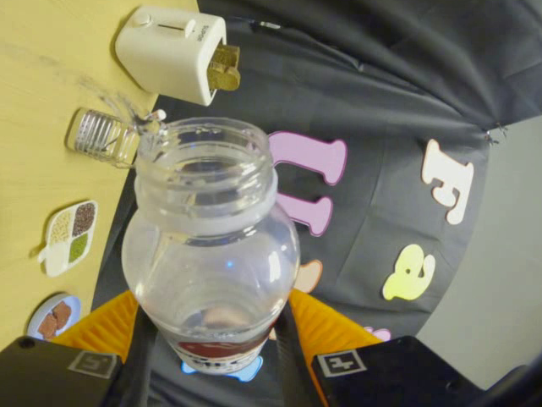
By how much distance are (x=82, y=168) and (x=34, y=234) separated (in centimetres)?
16.7

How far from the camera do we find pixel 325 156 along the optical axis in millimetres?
905

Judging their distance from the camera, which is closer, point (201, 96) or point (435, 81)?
point (201, 96)

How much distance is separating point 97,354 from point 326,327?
8.8cm

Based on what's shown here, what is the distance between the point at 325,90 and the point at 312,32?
10.43 inches

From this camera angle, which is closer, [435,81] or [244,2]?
[244,2]

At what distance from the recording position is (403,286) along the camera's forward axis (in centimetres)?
96.7

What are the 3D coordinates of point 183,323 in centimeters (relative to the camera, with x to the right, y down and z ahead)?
(-2.9, 5.0, 8.7)

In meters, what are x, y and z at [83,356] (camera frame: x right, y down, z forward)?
(-0.056, 0.060, 0.061)

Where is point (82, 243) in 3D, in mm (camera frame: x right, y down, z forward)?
(-382, 104, 472)

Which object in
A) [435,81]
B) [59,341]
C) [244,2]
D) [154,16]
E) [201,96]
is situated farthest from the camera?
[435,81]

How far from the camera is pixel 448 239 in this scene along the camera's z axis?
101.9cm

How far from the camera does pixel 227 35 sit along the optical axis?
843 millimetres

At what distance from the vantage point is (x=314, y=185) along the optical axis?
0.89 m

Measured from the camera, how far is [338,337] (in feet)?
0.32

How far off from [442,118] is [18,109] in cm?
139.0

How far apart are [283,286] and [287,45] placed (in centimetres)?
106.0

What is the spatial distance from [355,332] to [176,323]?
0.230ft

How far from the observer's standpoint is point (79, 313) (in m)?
0.49

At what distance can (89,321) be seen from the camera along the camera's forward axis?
8.9 cm

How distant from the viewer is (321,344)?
93 millimetres

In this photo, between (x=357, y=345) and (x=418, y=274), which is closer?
(x=357, y=345)

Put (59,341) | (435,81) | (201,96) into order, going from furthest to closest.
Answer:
(435,81), (201,96), (59,341)
